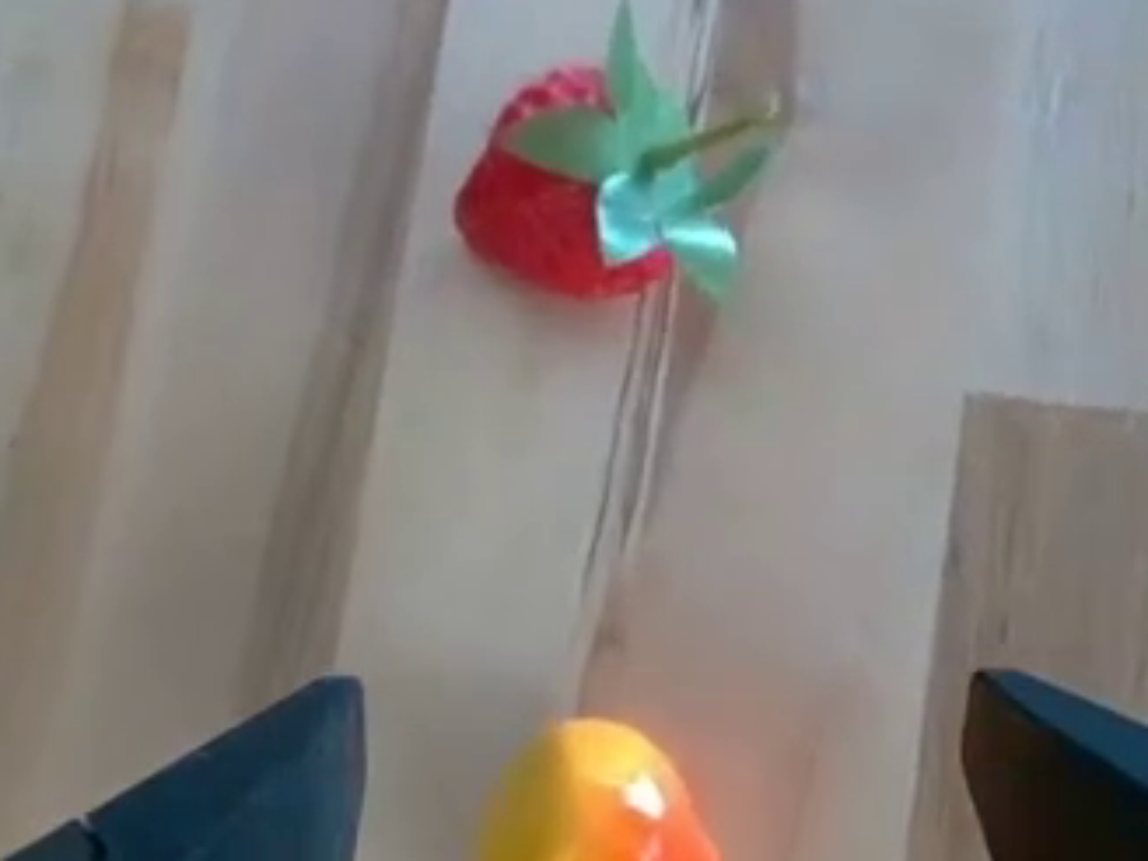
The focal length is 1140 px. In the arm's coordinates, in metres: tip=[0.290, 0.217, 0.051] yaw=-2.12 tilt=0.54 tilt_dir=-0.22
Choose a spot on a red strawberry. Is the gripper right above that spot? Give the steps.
Red strawberry: at (523, 204)
Going straight down, the gripper lands at: (726, 703)
Error right in the picture ≈ -0.025 m
Error up in the picture ≈ 0.066 m
Picture right, in the arm's axes = (cos(yaw), sin(yaw)) = (cos(-2.12), sin(-2.12)) = (-0.522, -0.853)
Picture up, in the arm's axes = (-sin(yaw), cos(yaw)) = (0.853, -0.522)
Move = error right * picture right + error up * picture up = -0.025 * (-0.522, -0.853) + 0.066 * (0.853, -0.522) = (0.069, -0.013) m
Target = tip + move = (0.290, 0.217) + (0.069, -0.013) = (0.359, 0.204) m
Distance to move = sqrt(0.069^2 + (-0.013)^2) = 0.070 m
Lined up (within 0.02 m)? 0.070 >= 0.02, so no
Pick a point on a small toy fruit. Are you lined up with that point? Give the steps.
Small toy fruit: at (600, 855)
Going straight down, the gripper lands at: (726, 703)
Error right in the picture ≈ -0.014 m
Error up in the picture ≈ -0.018 m
Picture right, in the arm's axes = (cos(yaw), sin(yaw)) = (cos(-2.12), sin(-2.12)) = (-0.522, -0.853)
Picture up, in the arm's axes = (-sin(yaw), cos(yaw)) = (0.853, -0.522)
Move = error right * picture right + error up * picture up = -0.014 * (-0.522, -0.853) + (-0.018) * (0.853, -0.522) = (-0.008, 0.021) m
Target = tip + move = (0.290, 0.217) + (-0.008, 0.021) = (0.282, 0.238) m
Distance to move = sqrt((-0.008)^2 + 0.021^2) = 0.022 m
Lined up (within 0.02 m)? 0.022 >= 0.02, so no
